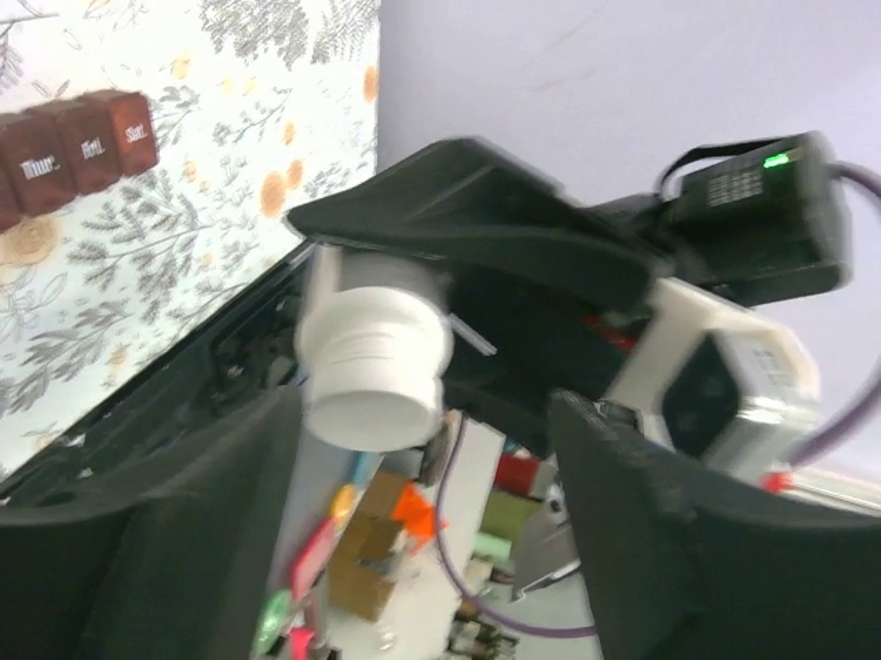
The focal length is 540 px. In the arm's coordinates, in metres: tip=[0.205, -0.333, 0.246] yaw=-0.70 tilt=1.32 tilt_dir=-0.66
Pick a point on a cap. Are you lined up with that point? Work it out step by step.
Cap: at (372, 351)
Spot straight below the gripper: (388, 392)
Gap right in the image ~ 0.009 m (measured parallel to the ground, though from here the point appears left of the landing spot)
Gap up in the image ~ 0.005 m
Image right, in the arm's axes = (cos(yaw), sin(yaw)) = (cos(-0.70), sin(-0.70)) = (0.765, -0.644)
Image up, in the arm's axes = (-sin(yaw), cos(yaw)) = (0.644, 0.765)
Move = gap right * image right + gap up * image up = 0.009 * (0.765, -0.644) + 0.005 * (0.644, 0.765) = (0.010, -0.002) m
Goal = tip + move = (0.205, -0.333) + (0.010, -0.002) = (0.215, -0.335) m
Distance to move = sqrt(0.010**2 + (-0.002)**2) = 0.010 m
Lined up (within 0.02 m)? 0.010 < 0.02, so yes
